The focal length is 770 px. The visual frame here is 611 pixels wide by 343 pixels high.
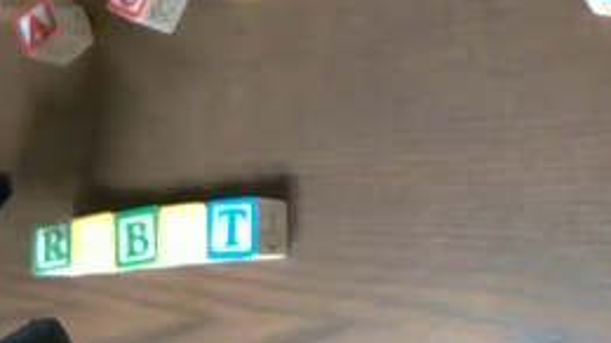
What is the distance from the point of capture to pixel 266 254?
1.334ft

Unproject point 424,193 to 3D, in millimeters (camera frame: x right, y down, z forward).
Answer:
(61, 11, 385)

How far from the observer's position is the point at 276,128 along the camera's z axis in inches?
17.09

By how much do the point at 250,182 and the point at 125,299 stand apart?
10.3 cm

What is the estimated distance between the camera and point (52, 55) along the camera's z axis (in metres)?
0.504

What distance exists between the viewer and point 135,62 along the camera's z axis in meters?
0.492

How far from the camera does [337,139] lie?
16.28 inches

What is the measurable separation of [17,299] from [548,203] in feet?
1.100

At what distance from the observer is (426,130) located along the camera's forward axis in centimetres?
38.8

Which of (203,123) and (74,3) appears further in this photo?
(74,3)

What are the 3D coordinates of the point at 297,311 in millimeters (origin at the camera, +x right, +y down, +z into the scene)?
(-2, 72, 415)

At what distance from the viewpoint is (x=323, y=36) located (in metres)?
0.425

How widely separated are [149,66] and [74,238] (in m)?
0.109

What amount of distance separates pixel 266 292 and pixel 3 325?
0.619 feet

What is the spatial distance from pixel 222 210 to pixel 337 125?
0.073m

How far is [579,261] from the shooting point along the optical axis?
1.122 ft

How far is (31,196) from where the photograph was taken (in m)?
0.521

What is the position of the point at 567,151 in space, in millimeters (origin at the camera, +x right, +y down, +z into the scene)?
(124, -9, 349)

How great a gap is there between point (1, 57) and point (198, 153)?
0.607 feet
